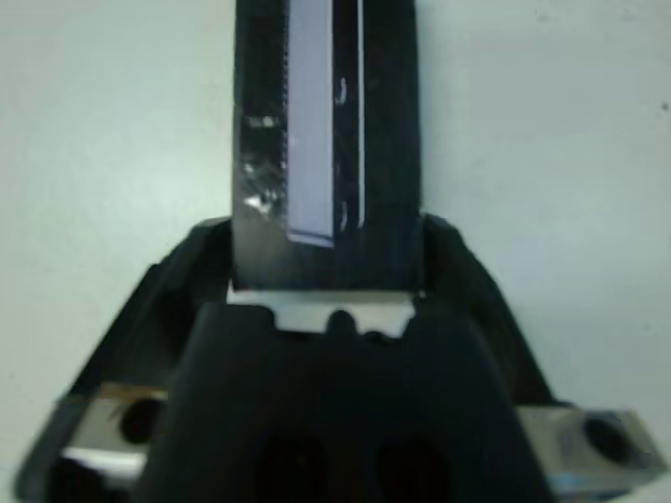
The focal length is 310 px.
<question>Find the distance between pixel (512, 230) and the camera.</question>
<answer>about 0.12 m</answer>
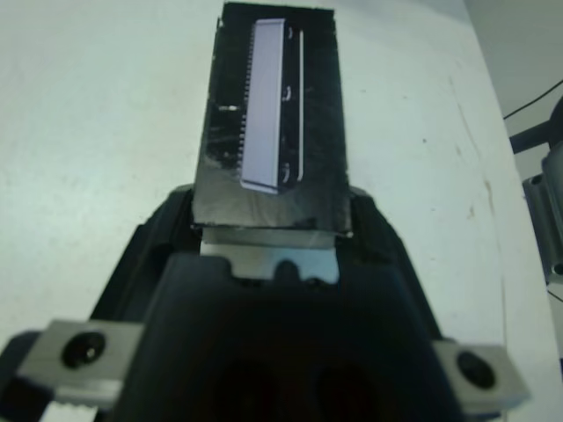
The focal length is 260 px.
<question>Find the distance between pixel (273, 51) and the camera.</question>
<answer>about 0.11 m</answer>
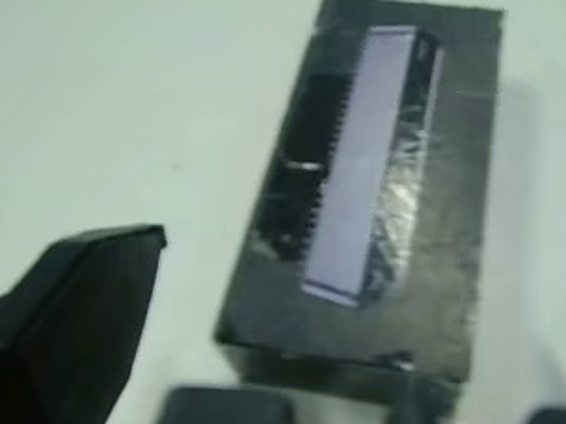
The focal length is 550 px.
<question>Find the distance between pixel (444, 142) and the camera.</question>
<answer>about 0.13 m</answer>
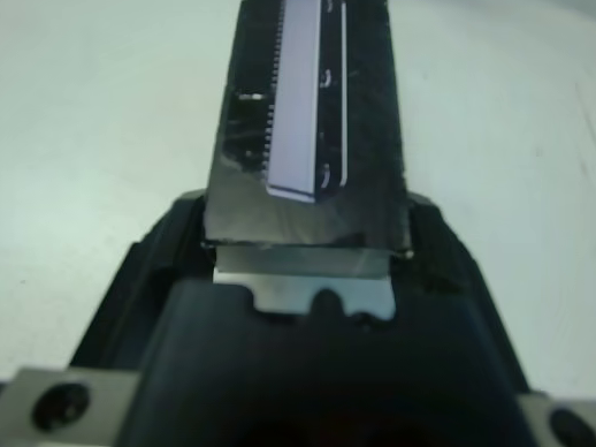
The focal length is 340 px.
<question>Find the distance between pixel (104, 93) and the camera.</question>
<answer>about 0.16 m</answer>
